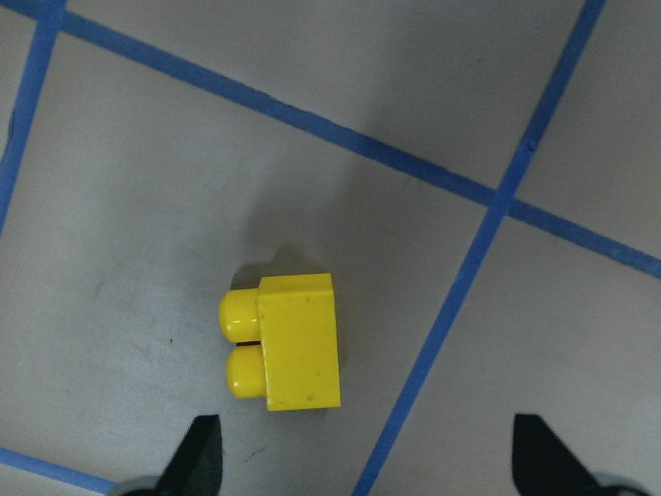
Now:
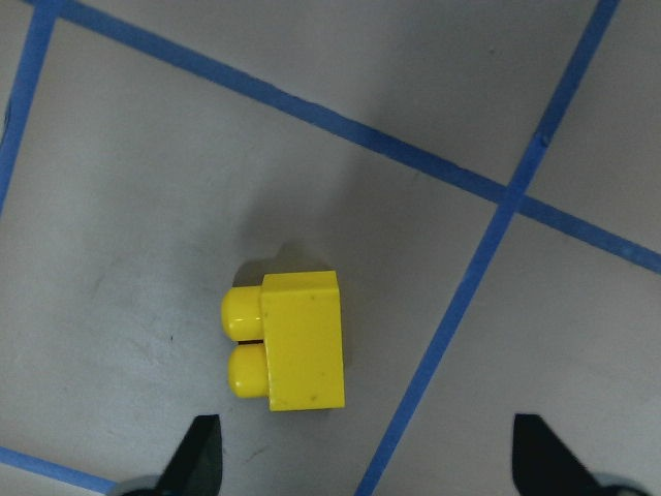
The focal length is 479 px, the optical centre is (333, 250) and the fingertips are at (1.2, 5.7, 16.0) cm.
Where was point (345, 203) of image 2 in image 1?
[338, 208]
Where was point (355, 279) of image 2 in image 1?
[350, 281]
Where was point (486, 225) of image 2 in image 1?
[477, 228]
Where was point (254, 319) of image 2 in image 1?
[251, 321]
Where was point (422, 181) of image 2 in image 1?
[414, 185]
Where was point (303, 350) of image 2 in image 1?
[299, 348]
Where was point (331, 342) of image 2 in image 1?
[325, 341]
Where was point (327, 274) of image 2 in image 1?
[323, 276]
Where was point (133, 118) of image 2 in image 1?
[132, 128]
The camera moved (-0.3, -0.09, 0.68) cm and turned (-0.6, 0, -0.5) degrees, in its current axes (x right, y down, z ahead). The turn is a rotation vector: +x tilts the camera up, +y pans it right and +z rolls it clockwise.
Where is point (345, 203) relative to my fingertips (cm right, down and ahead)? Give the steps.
Same point in image 1: (338, 208)
Lens distortion: small
Without the rotation = (338, 208) rotated by (0.6, 0, 0.5) degrees = (338, 203)
Parallax in x = 338 - 345 = -7 px, too small to triangulate
Depth ≈ 24.5 cm
Right of the camera = (x - centre x) × depth / focal length = (345 - 333) × 24.5 / 479 = 0.6 cm
Down from the camera = (y - centre y) × depth / focal length = (203 - 250) × 24.5 / 479 = -2.4 cm
From the fingertips = (right, down, depth) - fingertips = (0.6, -2.4, 24.5) - (1.2, 5.7, 16.0) = (-0.6, -8.1, 8.5) cm
Between the fingers? no
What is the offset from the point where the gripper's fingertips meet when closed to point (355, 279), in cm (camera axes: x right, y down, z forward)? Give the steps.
Same point in image 1: (350, 281)
Lens distortion: small
Without the rotation = (350, 281) rotated by (0.6, 0, 0.5) degrees = (350, 276)
Parallax in x = 350 - 355 = -5 px, too small to triangulate
Depth ≈ 25.6 cm
Right of the camera = (x - centre x) × depth / focal length = (355 - 333) × 25.6 / 479 = 1.2 cm
Down from the camera = (y - centre y) × depth / focal length = (279 - 250) × 25.6 / 479 = 1.5 cm
From the fingertips = (right, down, depth) - fingertips = (1.2, 1.5, 25.6) - (1.2, 5.7, 16.0) = (0.0, -4.2, 9.6) cm
Between the fingers? no
